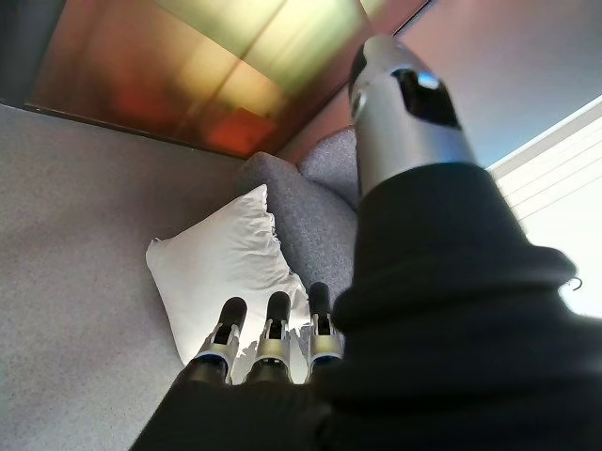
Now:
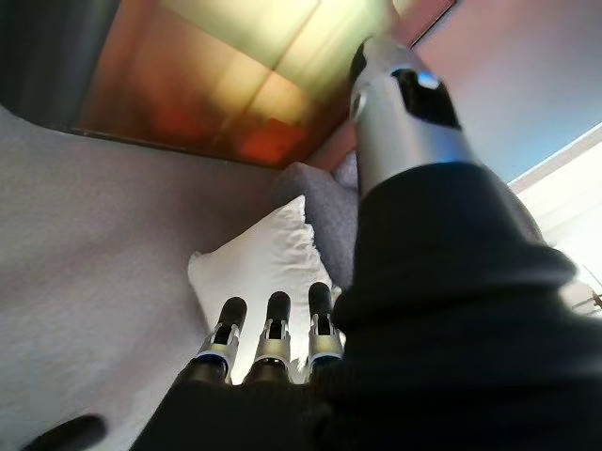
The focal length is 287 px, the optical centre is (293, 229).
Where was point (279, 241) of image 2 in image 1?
[239, 228]
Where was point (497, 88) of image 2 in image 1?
[454, 94]
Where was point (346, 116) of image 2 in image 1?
[318, 112]
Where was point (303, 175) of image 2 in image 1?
[266, 164]
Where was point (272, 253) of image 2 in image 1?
[230, 239]
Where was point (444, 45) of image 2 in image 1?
[408, 49]
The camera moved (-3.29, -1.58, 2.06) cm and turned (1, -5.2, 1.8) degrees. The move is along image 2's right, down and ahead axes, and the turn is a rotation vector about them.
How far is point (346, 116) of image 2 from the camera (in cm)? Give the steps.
In image 1: (318, 112)
Lens distortion: small
With the camera's turn undone = (318, 112) rotated by (-1, 5.2, -1.8) degrees = (341, 115)
Parallax in x = 341 − 346 = -5 px, too small to triangulate
Estimated depth ≈ 137.2 cm
